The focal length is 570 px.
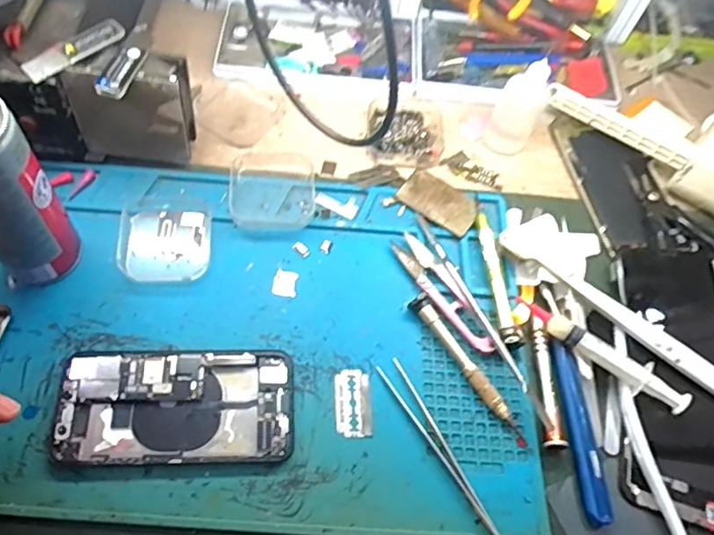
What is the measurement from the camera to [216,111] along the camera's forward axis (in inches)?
18.50

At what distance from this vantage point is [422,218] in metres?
0.431

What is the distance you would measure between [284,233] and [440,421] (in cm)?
16.8

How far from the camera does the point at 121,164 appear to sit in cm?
42.0

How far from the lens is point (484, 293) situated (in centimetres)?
40.6

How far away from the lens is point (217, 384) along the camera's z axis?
13.77 inches

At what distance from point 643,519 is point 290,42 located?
0.456 metres

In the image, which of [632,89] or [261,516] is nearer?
[261,516]

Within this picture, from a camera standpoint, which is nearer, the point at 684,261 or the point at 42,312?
the point at 42,312

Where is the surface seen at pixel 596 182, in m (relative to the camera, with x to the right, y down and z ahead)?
(0.191, -0.068, 0.470)

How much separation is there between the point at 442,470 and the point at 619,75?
1.338ft

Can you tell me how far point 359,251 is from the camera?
1.352 ft

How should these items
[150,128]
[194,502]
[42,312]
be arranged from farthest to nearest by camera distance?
[150,128]
[42,312]
[194,502]

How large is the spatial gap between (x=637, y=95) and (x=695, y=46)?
85 mm

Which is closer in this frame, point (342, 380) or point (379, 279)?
point (342, 380)

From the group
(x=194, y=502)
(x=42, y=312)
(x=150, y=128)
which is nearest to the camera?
(x=194, y=502)

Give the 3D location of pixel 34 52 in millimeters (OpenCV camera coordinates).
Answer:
(-210, -140, 353)

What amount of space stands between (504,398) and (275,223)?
0.198m

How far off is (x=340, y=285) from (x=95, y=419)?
0.179m

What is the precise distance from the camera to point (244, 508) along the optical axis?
32.0cm

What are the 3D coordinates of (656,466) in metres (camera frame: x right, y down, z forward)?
(0.179, 0.120, 0.356)

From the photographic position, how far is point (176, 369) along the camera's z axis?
0.346 meters

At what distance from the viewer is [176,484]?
32.0cm
